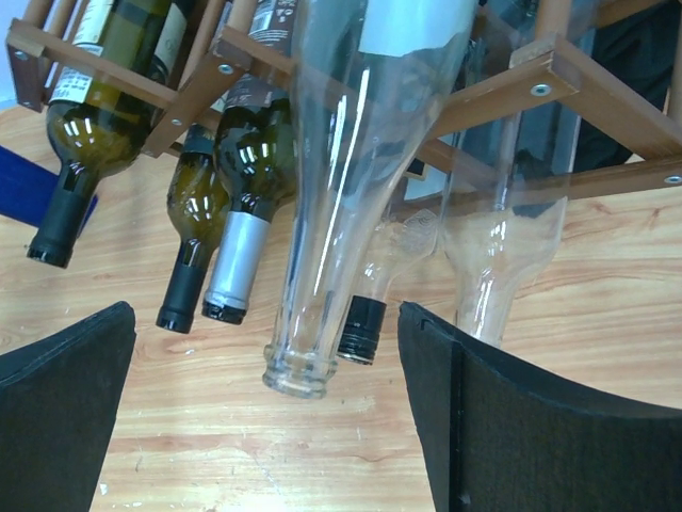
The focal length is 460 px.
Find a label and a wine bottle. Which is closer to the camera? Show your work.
Label: pixel (408, 26), depth: about 19.6 cm
Wine bottle: pixel (97, 117), depth: about 33.5 cm
Comparison: 19.6 < 33.5
Answer: label
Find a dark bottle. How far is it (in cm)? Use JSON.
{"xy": [198, 196], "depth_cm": 37.3}
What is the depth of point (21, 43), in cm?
28.3
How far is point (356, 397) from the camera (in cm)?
40.2
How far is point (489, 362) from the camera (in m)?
0.093
